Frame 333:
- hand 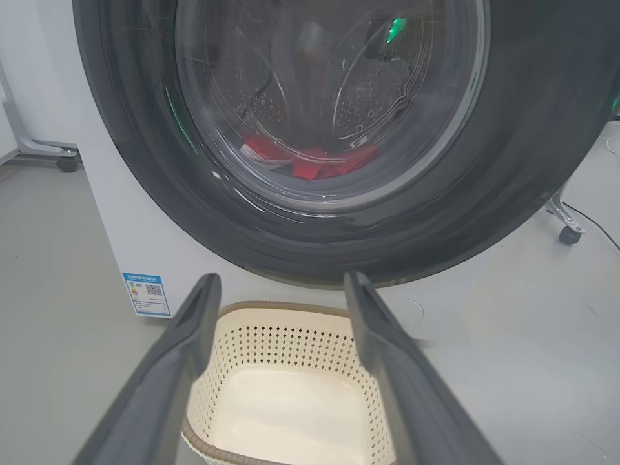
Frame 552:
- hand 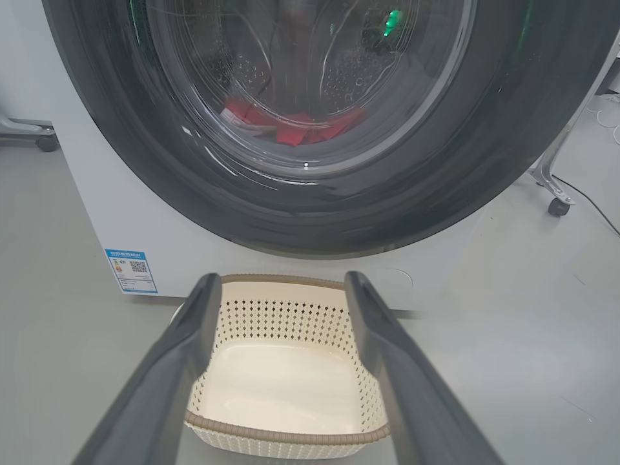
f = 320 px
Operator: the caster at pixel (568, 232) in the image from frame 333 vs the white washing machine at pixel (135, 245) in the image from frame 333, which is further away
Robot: the caster
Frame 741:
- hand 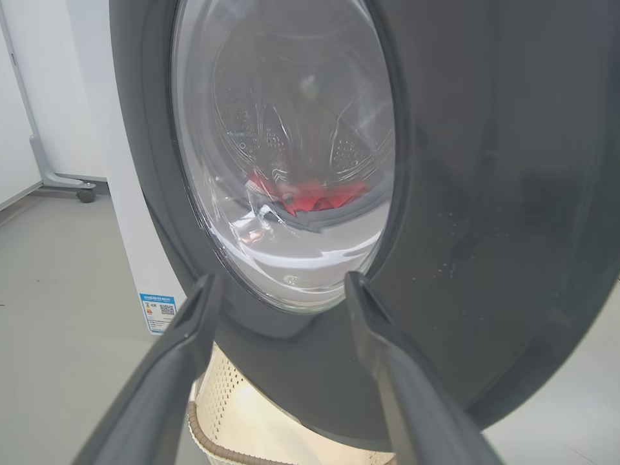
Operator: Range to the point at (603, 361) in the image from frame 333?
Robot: approx. 62.9 cm
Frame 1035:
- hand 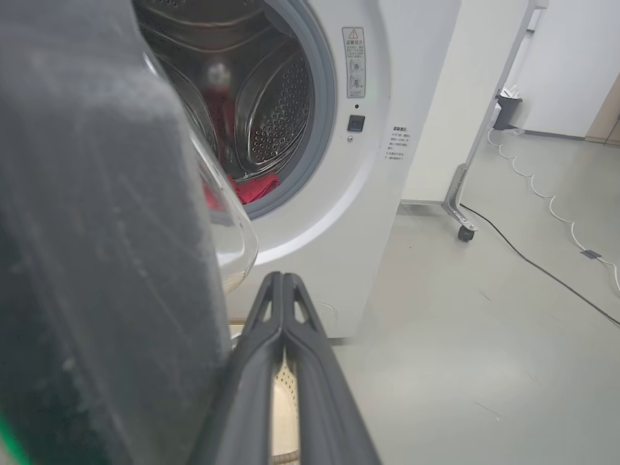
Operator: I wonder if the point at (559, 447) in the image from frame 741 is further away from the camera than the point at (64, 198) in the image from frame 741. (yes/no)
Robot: no
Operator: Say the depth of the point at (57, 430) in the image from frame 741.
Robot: approx. 42.7 cm
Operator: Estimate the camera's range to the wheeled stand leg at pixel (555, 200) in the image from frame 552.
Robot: approx. 95.1 cm
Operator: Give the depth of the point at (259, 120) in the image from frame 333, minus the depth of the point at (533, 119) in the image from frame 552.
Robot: 10.0 cm
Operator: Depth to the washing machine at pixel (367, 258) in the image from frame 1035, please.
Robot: approx. 51.5 cm
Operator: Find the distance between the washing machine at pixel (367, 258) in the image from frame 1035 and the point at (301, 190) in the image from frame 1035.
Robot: approx. 16.5 cm
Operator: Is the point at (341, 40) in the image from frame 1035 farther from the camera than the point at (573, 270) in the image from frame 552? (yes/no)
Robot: no
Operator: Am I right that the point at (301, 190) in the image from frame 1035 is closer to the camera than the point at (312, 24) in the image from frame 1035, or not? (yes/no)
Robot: no
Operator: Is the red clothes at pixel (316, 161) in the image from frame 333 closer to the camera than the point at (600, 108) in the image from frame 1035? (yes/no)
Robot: yes
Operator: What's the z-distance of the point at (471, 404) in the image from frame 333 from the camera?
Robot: approx. 52.0 cm
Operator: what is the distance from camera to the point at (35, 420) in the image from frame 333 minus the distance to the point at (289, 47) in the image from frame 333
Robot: approx. 6.1 cm
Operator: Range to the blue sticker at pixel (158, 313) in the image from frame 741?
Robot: approx. 52.9 cm
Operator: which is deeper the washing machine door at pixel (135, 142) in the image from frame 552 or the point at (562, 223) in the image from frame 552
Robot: the point at (562, 223) in the image from frame 552
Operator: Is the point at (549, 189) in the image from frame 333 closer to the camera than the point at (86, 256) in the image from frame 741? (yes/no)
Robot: yes
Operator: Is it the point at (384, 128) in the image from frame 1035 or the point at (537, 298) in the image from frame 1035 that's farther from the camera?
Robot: the point at (537, 298) in the image from frame 1035
